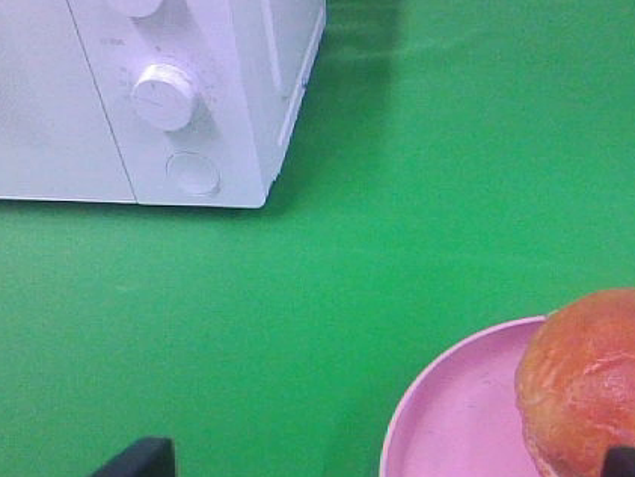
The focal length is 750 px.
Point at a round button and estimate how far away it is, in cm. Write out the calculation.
Location: (192, 171)
Endpoints: (168, 174), (219, 174)
Size in the image = 219 - 168 = 51 px
Actual size: about 3.5 cm
Depth = focal length * actual size / size in the image = 750 * 3.5 / 51 = 51.5 cm
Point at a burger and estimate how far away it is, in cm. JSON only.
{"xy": [631, 367], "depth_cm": 32.1}
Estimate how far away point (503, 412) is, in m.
0.414
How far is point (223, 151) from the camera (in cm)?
50.0
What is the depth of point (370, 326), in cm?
47.1
